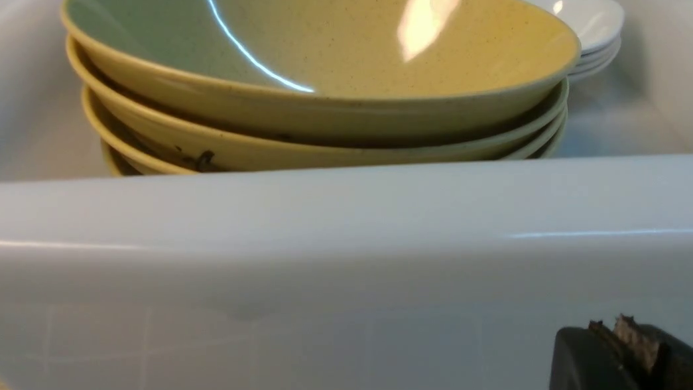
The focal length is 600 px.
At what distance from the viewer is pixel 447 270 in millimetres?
129

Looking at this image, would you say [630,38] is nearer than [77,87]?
No

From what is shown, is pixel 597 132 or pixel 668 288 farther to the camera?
pixel 597 132

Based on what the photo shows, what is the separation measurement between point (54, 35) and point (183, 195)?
6.41 inches

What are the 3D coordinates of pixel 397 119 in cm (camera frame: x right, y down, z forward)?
(1.7, -2.5, 19.6)

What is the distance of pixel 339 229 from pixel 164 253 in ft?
0.125

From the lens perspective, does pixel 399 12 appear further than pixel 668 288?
Yes

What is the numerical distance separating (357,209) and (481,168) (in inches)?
1.25

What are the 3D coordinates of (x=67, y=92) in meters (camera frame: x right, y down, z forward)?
(-0.119, -0.044, 0.267)

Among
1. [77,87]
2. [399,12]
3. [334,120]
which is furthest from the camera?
[399,12]

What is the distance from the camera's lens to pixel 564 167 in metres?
0.138

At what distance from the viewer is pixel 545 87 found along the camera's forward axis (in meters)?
0.211

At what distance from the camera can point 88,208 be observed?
14.1 cm

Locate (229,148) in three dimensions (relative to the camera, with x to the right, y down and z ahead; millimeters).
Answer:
(-38, -15, 201)

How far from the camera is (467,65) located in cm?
32.9

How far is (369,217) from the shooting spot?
0.133 meters

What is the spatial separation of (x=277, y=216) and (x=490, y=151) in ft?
0.345

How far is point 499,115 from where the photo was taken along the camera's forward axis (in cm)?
20.8

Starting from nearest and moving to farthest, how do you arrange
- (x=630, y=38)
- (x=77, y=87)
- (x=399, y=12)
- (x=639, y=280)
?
(x=639, y=280), (x=77, y=87), (x=399, y=12), (x=630, y=38)

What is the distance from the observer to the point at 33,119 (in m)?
0.250

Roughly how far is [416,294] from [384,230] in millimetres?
18

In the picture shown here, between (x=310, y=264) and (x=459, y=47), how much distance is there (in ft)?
0.790

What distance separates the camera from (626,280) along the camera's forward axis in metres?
0.128
